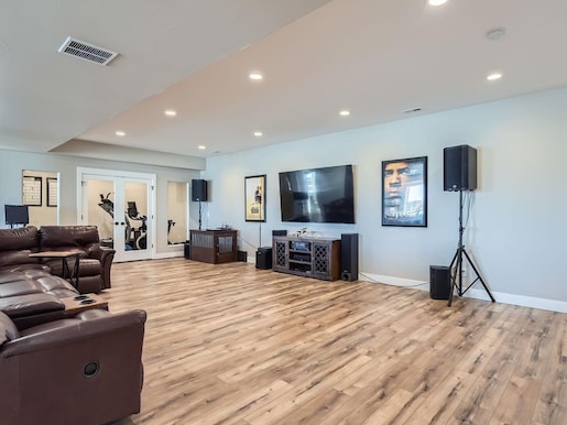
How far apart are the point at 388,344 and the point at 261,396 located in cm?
132

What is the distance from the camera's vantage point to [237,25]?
6.76 feet

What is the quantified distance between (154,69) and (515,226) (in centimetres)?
445

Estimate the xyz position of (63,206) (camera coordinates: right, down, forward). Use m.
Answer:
(-4.72, -0.13, 7.32)

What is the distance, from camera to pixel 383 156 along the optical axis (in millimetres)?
5268

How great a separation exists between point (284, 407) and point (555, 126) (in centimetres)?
430

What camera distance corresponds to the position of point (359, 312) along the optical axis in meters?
3.79

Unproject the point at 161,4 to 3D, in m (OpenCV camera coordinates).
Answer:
(-0.69, -1.19, 1.89)

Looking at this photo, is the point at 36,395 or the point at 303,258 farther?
the point at 303,258

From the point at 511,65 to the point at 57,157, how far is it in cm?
825

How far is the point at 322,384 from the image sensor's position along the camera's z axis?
2244mm

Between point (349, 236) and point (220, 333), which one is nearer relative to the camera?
point (220, 333)

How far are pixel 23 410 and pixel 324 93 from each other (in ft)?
12.2

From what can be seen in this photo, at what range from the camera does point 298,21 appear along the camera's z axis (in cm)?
237

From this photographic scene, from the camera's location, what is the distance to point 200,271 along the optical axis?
6704 mm

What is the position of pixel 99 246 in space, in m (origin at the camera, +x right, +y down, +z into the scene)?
(-3.10, 0.57, 5.73)

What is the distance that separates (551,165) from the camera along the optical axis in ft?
12.1

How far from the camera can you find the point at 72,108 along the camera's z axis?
3967 mm

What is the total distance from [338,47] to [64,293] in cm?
342

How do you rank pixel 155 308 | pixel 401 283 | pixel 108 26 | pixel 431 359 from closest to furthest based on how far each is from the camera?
pixel 108 26 < pixel 431 359 < pixel 155 308 < pixel 401 283

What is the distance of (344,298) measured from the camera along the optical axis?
173 inches

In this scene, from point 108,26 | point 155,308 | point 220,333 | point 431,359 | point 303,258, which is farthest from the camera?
point 303,258

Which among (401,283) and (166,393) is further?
(401,283)
